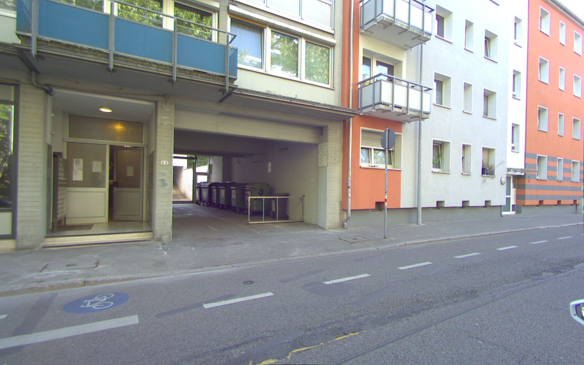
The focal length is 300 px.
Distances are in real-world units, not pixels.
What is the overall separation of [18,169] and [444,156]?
14.4 meters

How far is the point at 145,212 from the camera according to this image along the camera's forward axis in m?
9.51

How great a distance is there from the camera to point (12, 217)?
613 cm

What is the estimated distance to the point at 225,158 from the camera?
19.2 m

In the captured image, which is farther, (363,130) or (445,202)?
(445,202)

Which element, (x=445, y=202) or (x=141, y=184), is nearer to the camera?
(x=141, y=184)

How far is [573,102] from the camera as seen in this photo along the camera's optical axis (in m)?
20.2

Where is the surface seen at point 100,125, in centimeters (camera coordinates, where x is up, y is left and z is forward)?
(169, 574, 889)

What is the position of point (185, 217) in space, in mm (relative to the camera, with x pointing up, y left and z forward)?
(-1199, 4071, 11263)

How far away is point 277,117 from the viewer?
30.7ft

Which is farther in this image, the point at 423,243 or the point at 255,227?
the point at 255,227

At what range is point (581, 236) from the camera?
388 inches

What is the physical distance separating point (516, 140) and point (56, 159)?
20230 mm

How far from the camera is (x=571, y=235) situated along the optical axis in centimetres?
1003

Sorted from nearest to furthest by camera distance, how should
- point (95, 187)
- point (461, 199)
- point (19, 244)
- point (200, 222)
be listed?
point (19, 244) → point (95, 187) → point (200, 222) → point (461, 199)

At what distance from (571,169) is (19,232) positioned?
1135 inches

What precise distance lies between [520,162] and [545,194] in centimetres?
347

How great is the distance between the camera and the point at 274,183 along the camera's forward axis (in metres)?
13.6

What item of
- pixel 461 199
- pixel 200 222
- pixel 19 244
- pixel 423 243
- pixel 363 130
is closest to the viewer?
pixel 19 244

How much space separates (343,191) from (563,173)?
60.6 feet

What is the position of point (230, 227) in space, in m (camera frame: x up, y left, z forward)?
(-1.27, 2.01, 9.39)

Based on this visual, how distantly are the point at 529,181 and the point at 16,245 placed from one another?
2214 cm

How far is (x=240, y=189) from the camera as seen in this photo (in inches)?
572
